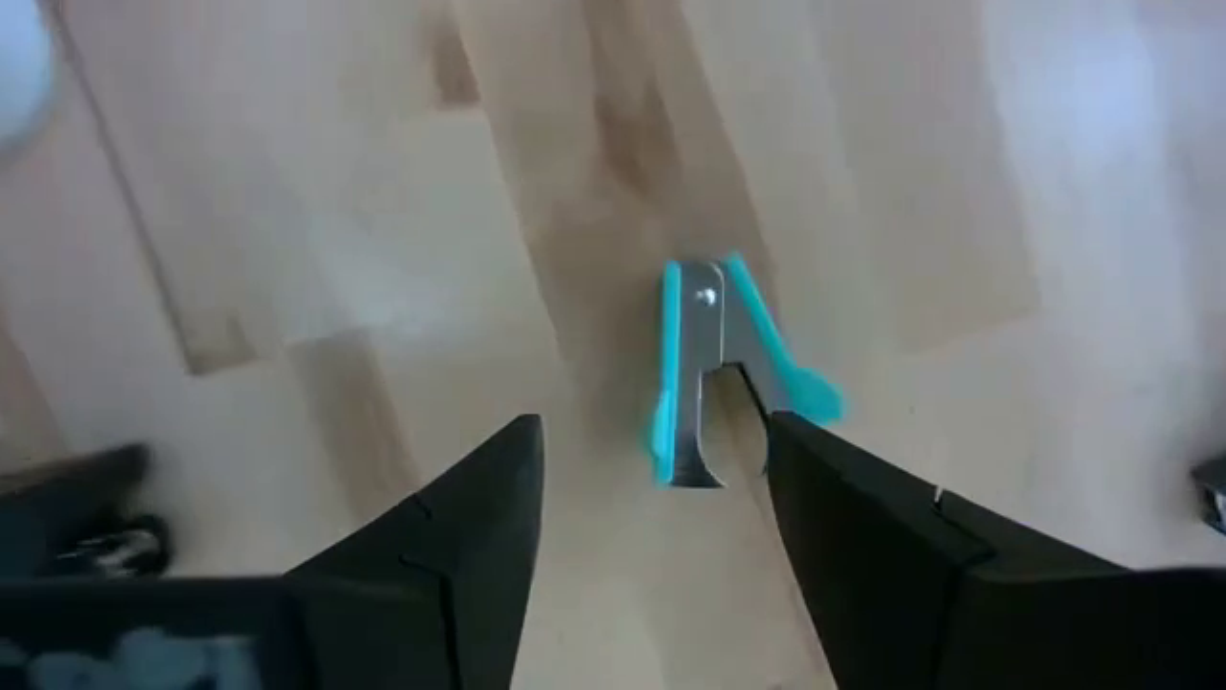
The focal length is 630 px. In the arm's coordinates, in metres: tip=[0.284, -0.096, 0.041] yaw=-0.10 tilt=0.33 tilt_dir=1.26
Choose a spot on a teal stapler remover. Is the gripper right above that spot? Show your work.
Teal stapler remover: pixel (690, 345)
Where the gripper would land: (635, 403)
Gap right in the picture ≈ 0.013 m
Gap up in the picture ≈ 0.015 m
Picture right, in the arm's axes = (cos(yaw), sin(yaw)) = (cos(-0.10), sin(-0.10)) = (0.995, -0.100)
Picture up, in the arm's axes = (-sin(yaw), cos(yaw)) = (0.100, 0.995)
Move = gap right · picture right + gap up · picture up = 0.013 · (0.995, -0.100) + 0.015 · (0.100, 0.995) = (0.014, 0.014) m
Goal = tip + move = (0.284, -0.096) + (0.014, 0.014) = (0.298, -0.082) m
Distance to move = √(0.014² + 0.014²) = 0.01980 m
Lined up (within 0.02 m)? 0.01980 < 0.02, so yes
